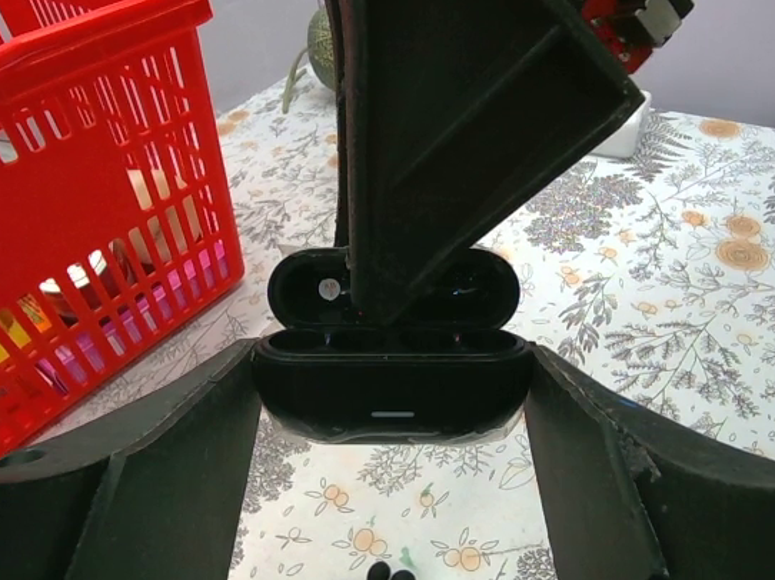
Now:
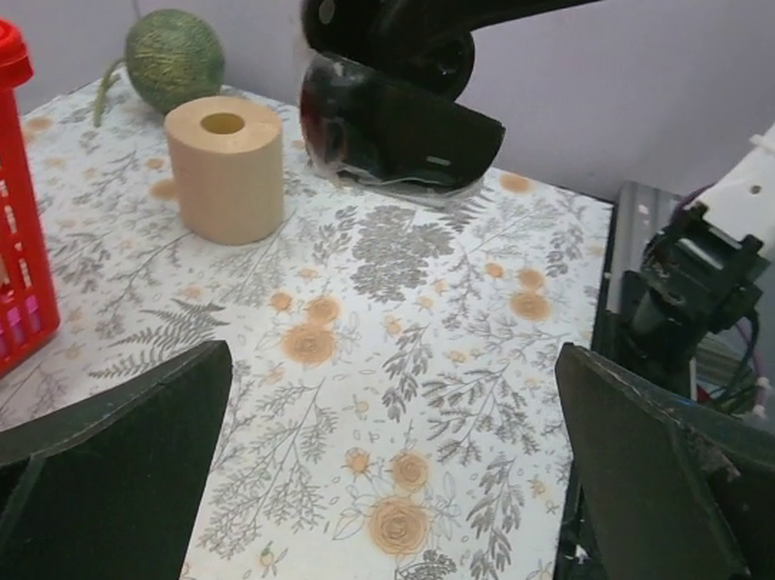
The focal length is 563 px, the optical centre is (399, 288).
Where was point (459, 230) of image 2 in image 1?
[649, 180]
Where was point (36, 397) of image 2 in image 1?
[223, 336]
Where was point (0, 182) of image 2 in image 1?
[189, 125]
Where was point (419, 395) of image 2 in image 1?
[601, 346]
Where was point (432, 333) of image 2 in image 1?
[617, 283]
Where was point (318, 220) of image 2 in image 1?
hidden
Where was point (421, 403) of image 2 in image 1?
[603, 355]
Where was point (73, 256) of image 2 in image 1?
[259, 219]
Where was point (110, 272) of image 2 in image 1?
[290, 231]
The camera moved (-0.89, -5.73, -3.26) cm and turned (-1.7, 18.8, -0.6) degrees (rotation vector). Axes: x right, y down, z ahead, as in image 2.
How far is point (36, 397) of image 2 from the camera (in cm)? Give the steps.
In image 1: (223, 336)
Lens distortion: small
With the camera's turn undone = (223, 336) rotated by (1.7, -18.8, 0.6) degrees = (-12, 323)
Disparity in y = 323 - 397 = -74 px
Pixels from centre = 323 - 288 = 35 px
Depth = (focal length * move down - pixels from centre * move ahead) / disparity = (563 * (-5.73) - 35 * (-3.26)) / (-74) = (-3225.99 - (-114.1)) / (-74) = -3111.89 / (-74) = 42.1 cm
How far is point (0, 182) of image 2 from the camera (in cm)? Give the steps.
In image 1: (189, 125)
Lens distortion: small
With the camera's turn undone = (189, 125) rotated by (1.7, -18.8, 0.6) degrees = (-63, 66)
Disparity in y = 66 - 182 = -116 px
Pixels from centre = 66 - 288 = -222 px
Depth = (focal length * move down - pixels from centre * move ahead) / disparity = (563 * (-5.73) - (-222) * (-3.26)) / (-116) = (-3225.99 - 723.72) / (-116) = -3949.71 / (-116) = 34.0 cm
